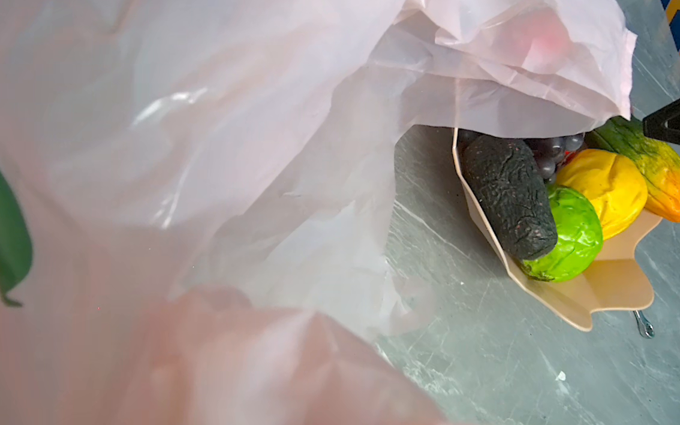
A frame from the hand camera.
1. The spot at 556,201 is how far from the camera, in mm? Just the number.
300
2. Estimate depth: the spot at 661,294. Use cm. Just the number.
46.3
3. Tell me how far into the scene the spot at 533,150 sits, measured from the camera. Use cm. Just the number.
31.2
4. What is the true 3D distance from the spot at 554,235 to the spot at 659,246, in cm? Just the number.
32.5
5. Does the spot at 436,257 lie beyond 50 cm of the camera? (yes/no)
No.
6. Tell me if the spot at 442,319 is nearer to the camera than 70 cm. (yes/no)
Yes.
